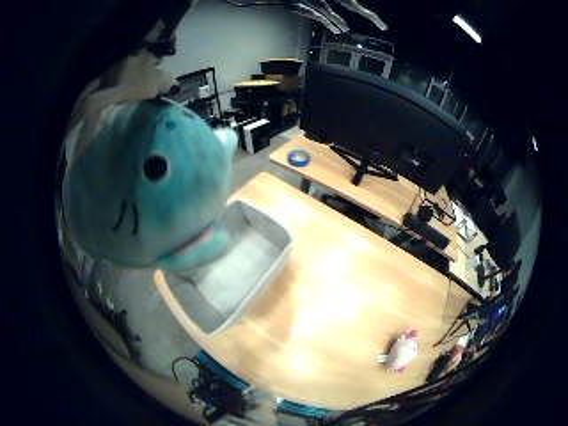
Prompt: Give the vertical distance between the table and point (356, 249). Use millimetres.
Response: 0 millimeters

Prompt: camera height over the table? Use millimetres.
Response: 486 millimeters

